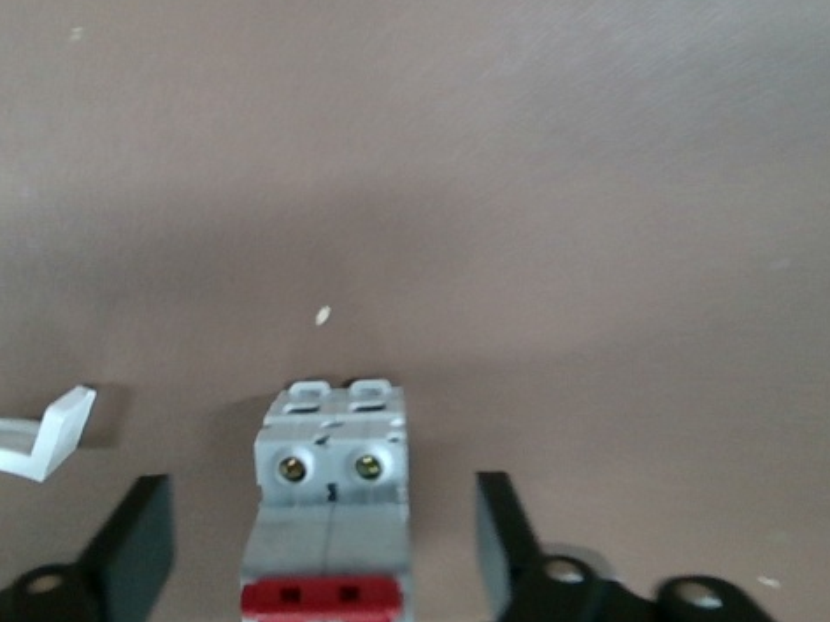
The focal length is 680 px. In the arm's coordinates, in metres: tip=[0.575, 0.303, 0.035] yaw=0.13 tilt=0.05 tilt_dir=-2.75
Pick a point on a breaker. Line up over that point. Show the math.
Breaker: pixel (329, 480)
Where the gripper would land: (322, 498)
Error right in the picture ≈ 0.002 m
Error up in the picture ≈ 0.006 m
Picture right, in the arm's axes = (cos(yaw), sin(yaw)) = (cos(0.13), sin(0.13)) = (0.992, 0.130)
Picture up, in the arm's axes = (-sin(yaw), cos(yaw)) = (-0.130, 0.992)
Move = error right × picture right + error up × picture up = 0.002 × (0.992, 0.130) + 0.006 × (-0.130, 0.992) = (0.001, 0.006) m
Goal = tip + move = (0.575, 0.303) + (0.001, 0.006) = (0.576, 0.309) m
Length of the move = √(0.001² + 0.006²) = 0.006 m
Lined up to begin with (within 0.02 m)? 0.006 < 0.02, so yes
